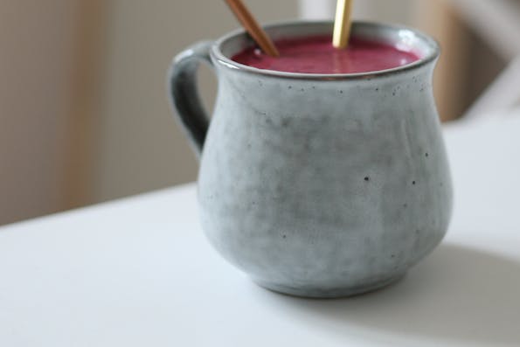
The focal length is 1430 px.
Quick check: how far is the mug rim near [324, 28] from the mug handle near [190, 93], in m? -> About 0.060 meters.
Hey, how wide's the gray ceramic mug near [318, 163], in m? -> roughly 0.106 meters
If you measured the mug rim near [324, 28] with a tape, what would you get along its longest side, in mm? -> Roughly 87 millimeters.
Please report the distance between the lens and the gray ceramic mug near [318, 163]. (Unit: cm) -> 51.7 centimeters.
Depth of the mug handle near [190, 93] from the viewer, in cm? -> The mug handle near [190, 93] sits about 57.5 centimeters away.
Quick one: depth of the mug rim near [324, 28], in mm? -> 579 millimeters, roughly.
